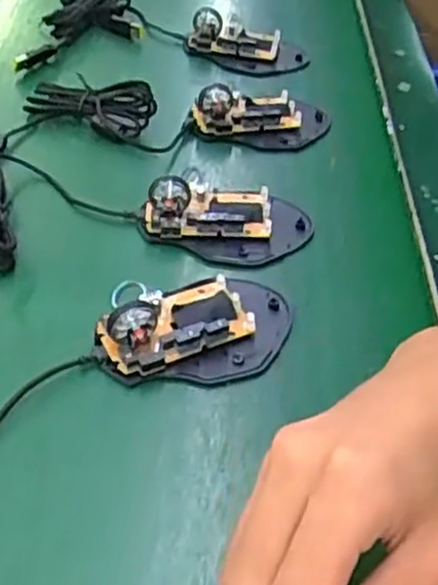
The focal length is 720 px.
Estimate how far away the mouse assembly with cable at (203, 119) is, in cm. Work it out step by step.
Endpoints: (25, 111), (331, 125)
True size ≈ 23.2 cm
Size in pixels = sqrt((331 - 25)^2 + (125 - 111)^2) = 306 px
Depth = focal length * true size / size in pixels = 720 * 23.2 / 306 = 54.6 cm
